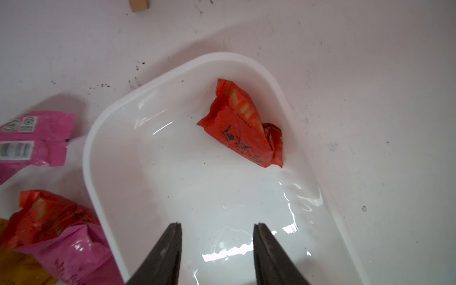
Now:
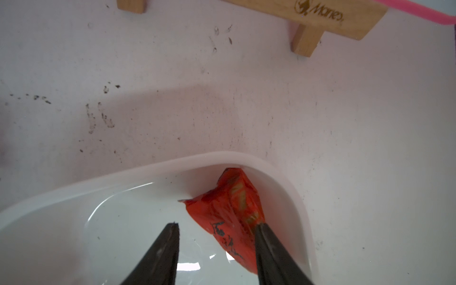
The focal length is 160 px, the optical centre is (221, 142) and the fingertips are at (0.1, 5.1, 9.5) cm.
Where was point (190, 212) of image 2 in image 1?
[208, 131]
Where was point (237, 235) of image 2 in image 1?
[242, 132]
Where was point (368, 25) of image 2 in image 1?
out of view
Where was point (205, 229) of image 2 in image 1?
[221, 142]
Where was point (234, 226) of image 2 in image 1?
[238, 125]
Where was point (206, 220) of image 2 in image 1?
[219, 131]
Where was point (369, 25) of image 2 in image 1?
out of view
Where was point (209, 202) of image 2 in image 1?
[217, 115]
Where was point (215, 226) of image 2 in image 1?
[226, 133]
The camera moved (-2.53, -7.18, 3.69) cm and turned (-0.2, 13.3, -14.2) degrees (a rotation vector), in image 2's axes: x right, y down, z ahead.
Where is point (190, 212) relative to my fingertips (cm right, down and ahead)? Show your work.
Same point in image 1: (208, 131)
Lens distortion: small
Corrected for the turn = (208, 131) rotated by (0.2, -13.3, 14.2) degrees = (173, 122)
Shift in y = 122 − 212 = -90 px
Pixels from centre = 122 − 142 = -20 px
Depth = (focal length × move down − pixels from centre × move ahead) / shift = (160 × (-7.18) − (-20) × 3.69) / (-90) = (-1148.8 − (-73.8)) / (-90) = -1075 / (-90) = 11.9 cm
Right of the camera ≈ -2.3 cm
Down from the camera ≈ 4.9 cm
Offset = (right, down, depth) − fingertips = (-2.3, 4.9, 11.9) − (0.1, 5.1, 9.5) = (-2.4, -0.2, 2.4) cm
Between the fingers? no
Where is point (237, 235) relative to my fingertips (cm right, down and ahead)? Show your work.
Same point in image 1: (242, 132)
Lens distortion: small
Corrected for the turn = (242, 132) rotated by (0.2, -13.3, 14.2) degrees = (207, 132)
Shift in y = 132 − 235 = -103 px
Pixels from centre = 132 − 142 = -10 px
Depth = (focal length × move down − pixels from centre × move ahead) / shift = (160 × (-7.18) − (-10) × 3.69) / (-103) = (-1148.8 − (-36.9)) / (-103) = -1111.9 / (-103) = 10.8 cm
Right of the camera ≈ 1.1 cm
Down from the camera ≈ 5.9 cm
Offset = (right, down, depth) − fingertips = (1.1, 5.9, 10.8) − (0.1, 5.1, 9.5) = (1.0, 0.8, 1.3) cm
Between the fingers? maybe
